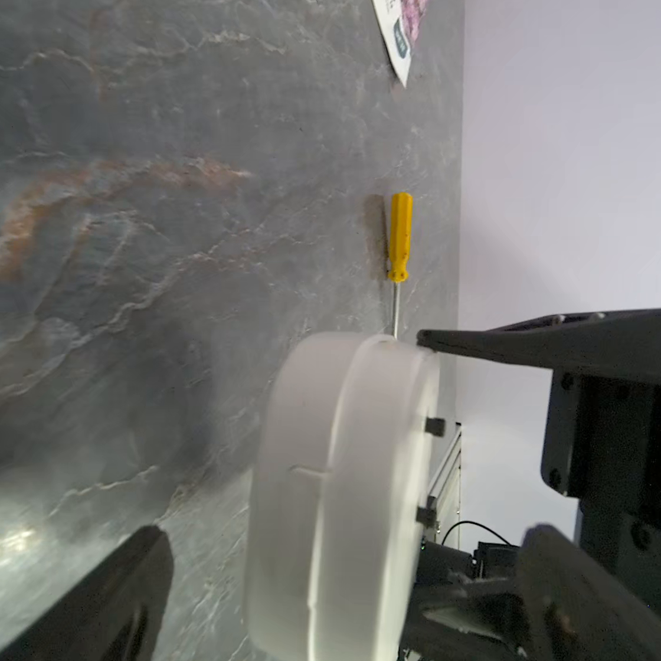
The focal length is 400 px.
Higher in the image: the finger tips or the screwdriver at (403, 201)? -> The screwdriver at (403, 201)
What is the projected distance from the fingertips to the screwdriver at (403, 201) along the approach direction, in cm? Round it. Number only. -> 27
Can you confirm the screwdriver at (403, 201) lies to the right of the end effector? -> Yes
